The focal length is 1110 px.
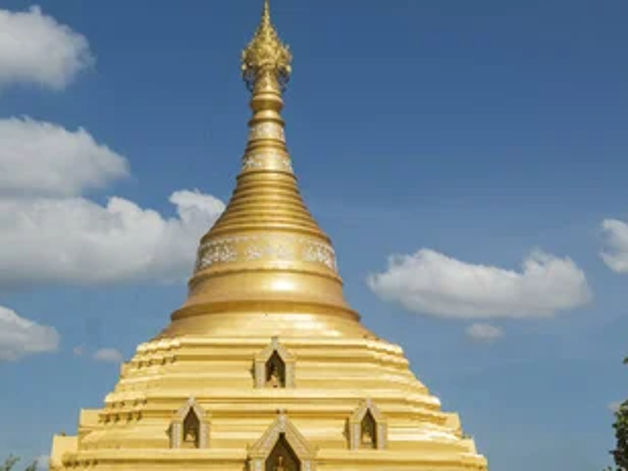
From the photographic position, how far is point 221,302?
3860 cm

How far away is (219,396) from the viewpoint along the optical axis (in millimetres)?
34192

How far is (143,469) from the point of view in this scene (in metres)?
32.0

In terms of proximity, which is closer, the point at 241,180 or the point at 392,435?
the point at 392,435

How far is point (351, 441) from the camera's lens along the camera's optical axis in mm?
33395

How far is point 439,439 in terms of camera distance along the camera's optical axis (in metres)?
34.2

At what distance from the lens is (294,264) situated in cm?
3942

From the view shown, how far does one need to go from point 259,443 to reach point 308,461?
4.92ft

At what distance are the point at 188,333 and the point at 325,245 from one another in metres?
6.37

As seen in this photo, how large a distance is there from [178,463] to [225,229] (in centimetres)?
1117

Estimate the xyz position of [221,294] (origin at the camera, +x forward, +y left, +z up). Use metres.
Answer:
(39.10, 3.28, -2.09)

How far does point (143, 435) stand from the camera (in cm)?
3305

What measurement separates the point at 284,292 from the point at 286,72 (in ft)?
35.7

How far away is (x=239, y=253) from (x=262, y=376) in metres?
6.15

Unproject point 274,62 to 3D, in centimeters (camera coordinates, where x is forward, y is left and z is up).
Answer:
(4493, 162, 703)

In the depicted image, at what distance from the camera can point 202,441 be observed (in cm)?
3290

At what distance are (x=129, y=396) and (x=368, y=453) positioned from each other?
314 inches

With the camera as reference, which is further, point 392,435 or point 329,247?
point 329,247

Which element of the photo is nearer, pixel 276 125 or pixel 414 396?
pixel 414 396

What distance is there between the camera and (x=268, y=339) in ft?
120

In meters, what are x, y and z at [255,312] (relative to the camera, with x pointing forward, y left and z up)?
(38.19, 2.01, -2.67)
